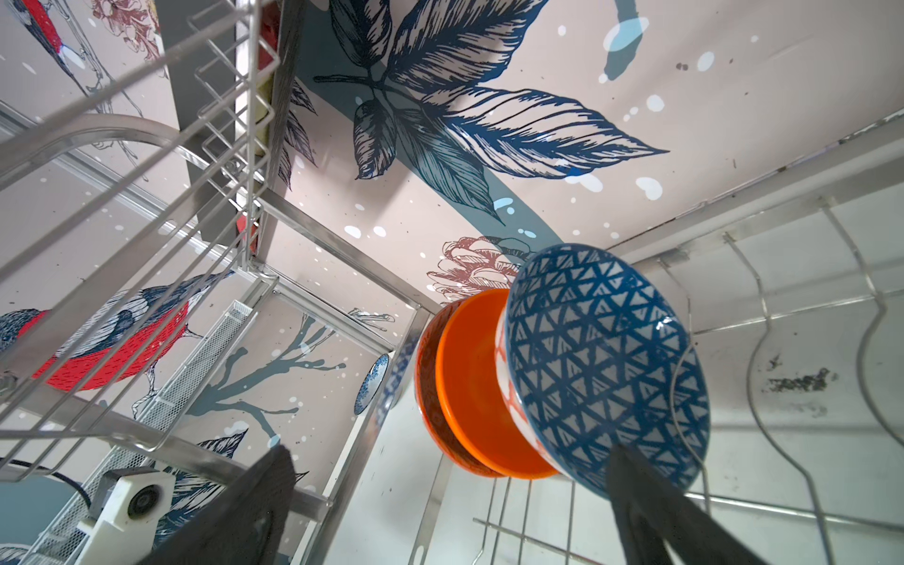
On the horizontal axis of the image, the orange bowl at (472, 403) is positioned relative to the gripper on the right.
to get centred horizontally in the frame, the blue bowl at (594, 330) needs to go left.
